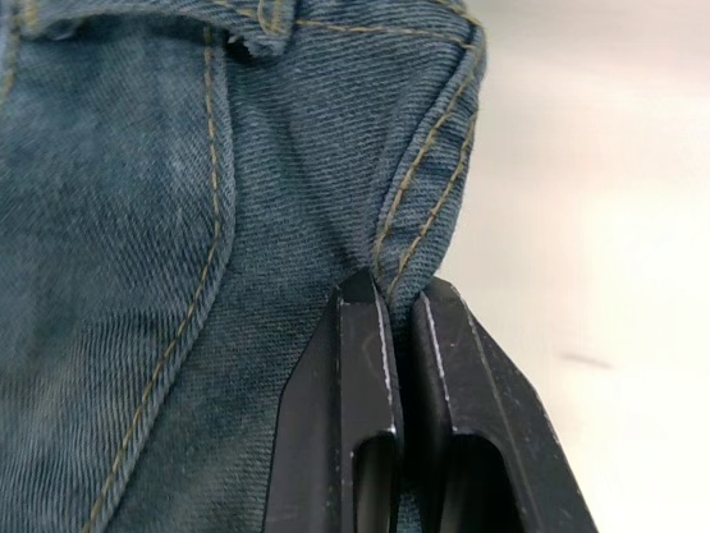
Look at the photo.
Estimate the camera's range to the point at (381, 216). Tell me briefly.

8.8 cm, roughly.

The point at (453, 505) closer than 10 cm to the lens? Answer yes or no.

Yes.

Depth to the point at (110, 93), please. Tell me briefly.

Looks like 9.4 cm.

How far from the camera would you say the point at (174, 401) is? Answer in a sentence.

The depth is 9.3 cm.

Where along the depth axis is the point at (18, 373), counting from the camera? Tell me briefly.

About 9.4 cm from the camera.

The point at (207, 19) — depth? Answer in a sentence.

The depth is 9.0 cm.

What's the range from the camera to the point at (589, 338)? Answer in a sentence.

The point at (589, 338) sits about 10.7 cm away.

